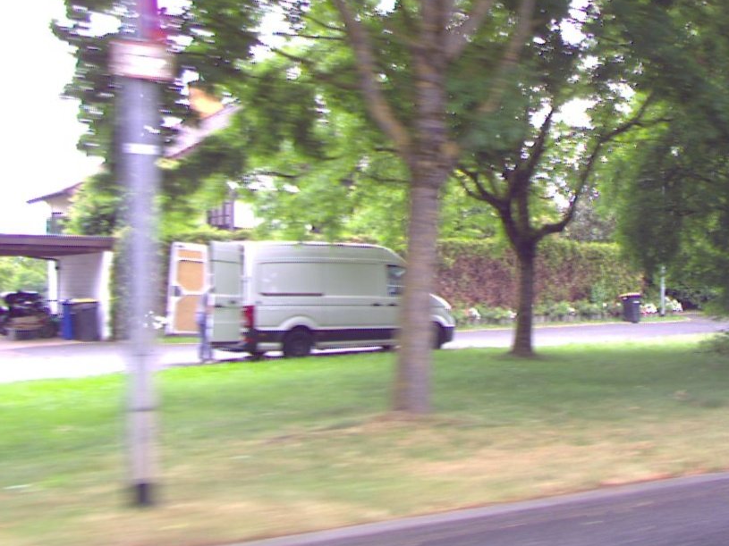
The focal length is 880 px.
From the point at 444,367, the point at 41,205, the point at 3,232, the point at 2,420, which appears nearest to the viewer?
the point at 2,420

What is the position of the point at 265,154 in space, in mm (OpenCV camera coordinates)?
(-1279, -1497, 11677)

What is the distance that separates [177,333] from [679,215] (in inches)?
510

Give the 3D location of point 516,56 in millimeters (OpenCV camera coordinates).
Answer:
(1735, -2360, 9855)

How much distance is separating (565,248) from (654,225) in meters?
14.9

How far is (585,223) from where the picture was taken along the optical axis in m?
37.1

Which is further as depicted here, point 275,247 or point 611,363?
point 275,247

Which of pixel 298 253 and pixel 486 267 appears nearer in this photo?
pixel 298 253

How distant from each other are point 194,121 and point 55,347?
12195 millimetres

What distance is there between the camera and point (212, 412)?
29.1 ft

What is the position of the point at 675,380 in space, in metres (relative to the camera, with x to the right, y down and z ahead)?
(4.03, 1.34, 11.13)

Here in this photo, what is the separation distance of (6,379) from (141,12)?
9.05m

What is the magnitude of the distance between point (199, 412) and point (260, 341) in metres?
9.72

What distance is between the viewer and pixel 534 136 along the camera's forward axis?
1578 centimetres

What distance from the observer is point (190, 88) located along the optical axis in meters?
8.38

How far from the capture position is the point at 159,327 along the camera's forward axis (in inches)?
936

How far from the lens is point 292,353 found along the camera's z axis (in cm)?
1730

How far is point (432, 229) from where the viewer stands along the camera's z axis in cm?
823

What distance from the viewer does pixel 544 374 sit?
1165cm

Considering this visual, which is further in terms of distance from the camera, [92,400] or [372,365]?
[372,365]

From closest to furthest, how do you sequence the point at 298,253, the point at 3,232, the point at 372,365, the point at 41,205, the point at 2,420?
the point at 2,420, the point at 372,365, the point at 298,253, the point at 3,232, the point at 41,205

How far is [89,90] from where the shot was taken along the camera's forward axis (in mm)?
9962

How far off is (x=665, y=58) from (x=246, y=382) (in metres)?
6.38
